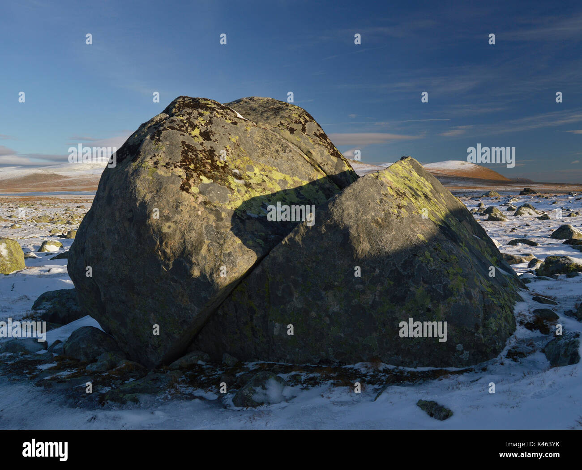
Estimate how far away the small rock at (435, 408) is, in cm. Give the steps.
Edges: (417, 401), (450, 417)
Real span ≈ 35.0 cm
Span in pixels = √((450 - 417)² + (417 - 401)²) = 37 px
Focal length ≈ 390 px
Depth = focal length × real span / span in pixels = 390 × 35.0 / 37 = 368.9 cm
